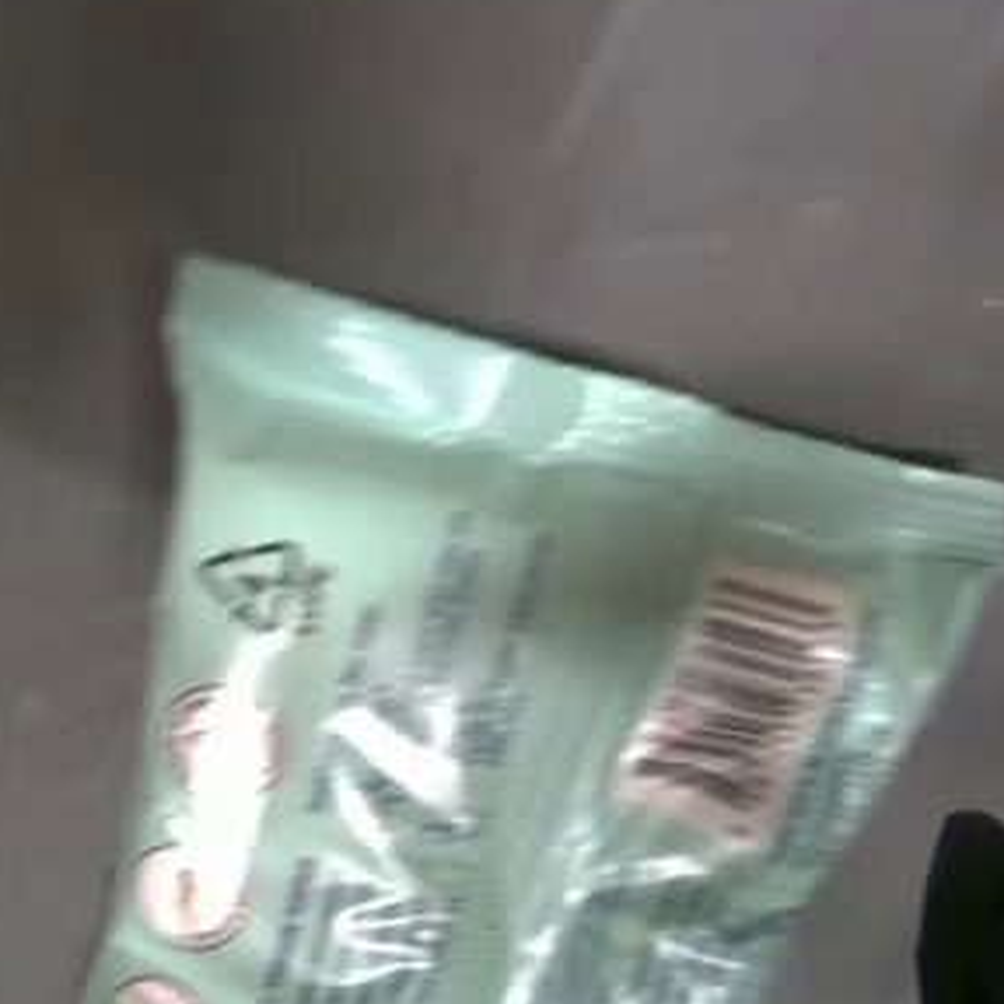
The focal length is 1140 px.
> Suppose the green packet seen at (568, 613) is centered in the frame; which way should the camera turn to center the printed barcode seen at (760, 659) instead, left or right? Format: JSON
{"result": "right"}
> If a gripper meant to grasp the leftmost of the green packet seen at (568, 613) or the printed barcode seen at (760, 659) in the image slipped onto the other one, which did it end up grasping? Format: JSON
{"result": "the printed barcode"}
